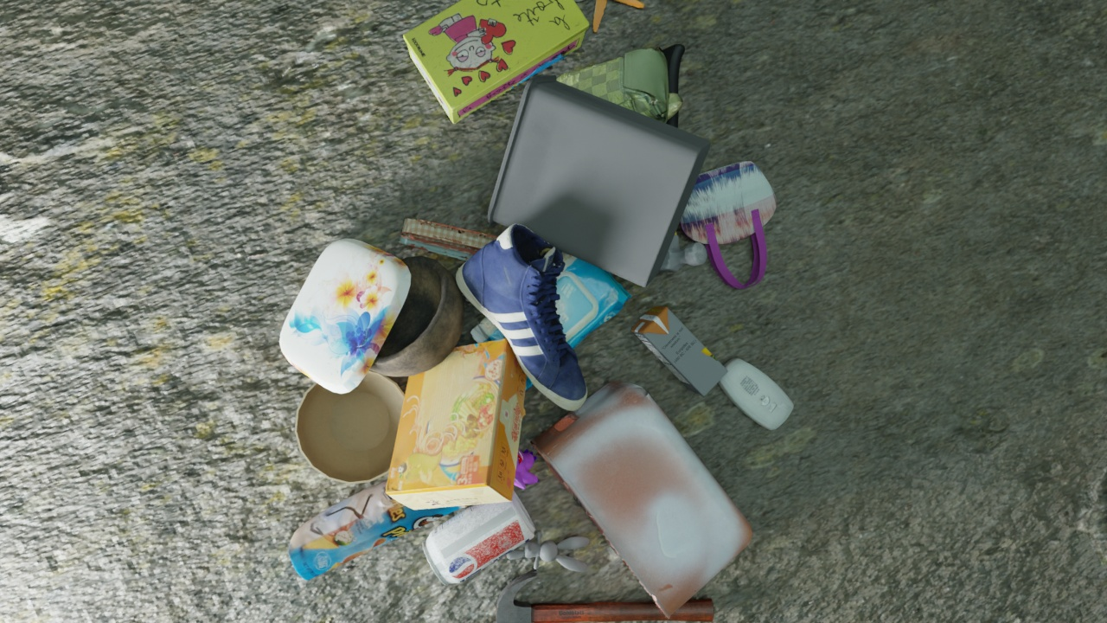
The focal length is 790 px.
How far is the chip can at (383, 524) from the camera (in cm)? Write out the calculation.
Edge pixels: (303, 578), (455, 507)
Real span parallel to the image plane: about 22.1 cm
Span in the image = sqrt((455 - 303)^2 + (578 - 507)^2) = 168 px
Distance from the camera = focal length * real span / span in the image = 790 * 22.1 / 168 = 103.9 cm
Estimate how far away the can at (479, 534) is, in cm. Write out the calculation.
Edge pixels: (430, 565), (524, 506)
Real span parallel to the image plane: about 14.7 cm
Span in the image = sqrt((524 - 430)^2 + (565 - 506)^2) = 111 px
Distance from the camera = focal length * real span / span in the image = 790 * 14.7 / 111 = 104.6 cm
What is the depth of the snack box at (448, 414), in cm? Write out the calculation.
Edge pixels: (460, 345), (460, 507)
Real span parallel to the image plane: about 20.2 cm
Span in the image = 507 - 345 = 162 px
Distance from the camera = focal length * real span / span in the image = 790 * 20.2 / 162 = 98.5 cm
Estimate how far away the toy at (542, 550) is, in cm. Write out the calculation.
Edge pixels: (505, 558), (585, 563)
Real span parallel to the image plane: about 10.9 cm
Span in the image = sqrt((585 - 505)^2 + (563 - 558)^2) = 80 px
Distance from the camera = focal length * real span / span in the image = 790 * 10.9 / 80 = 107.6 cm
